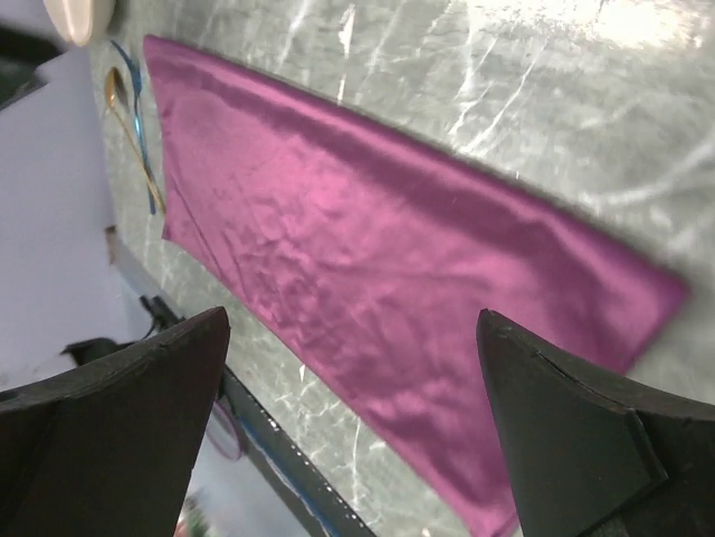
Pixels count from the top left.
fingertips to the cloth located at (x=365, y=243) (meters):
0.168
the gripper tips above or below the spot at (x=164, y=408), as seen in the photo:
above
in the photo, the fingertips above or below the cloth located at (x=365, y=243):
below
